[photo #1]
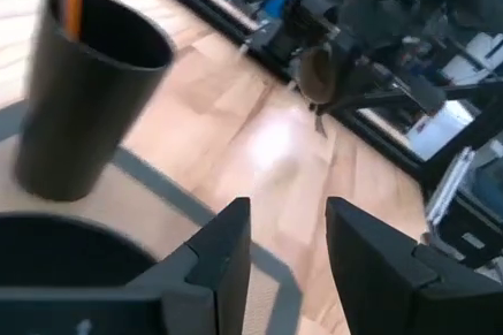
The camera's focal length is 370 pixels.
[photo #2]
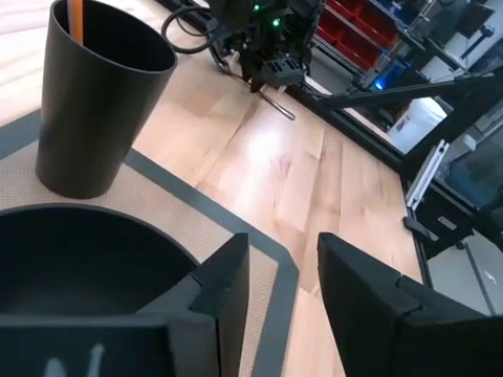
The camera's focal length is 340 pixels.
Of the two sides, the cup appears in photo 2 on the left.
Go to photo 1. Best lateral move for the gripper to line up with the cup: left.
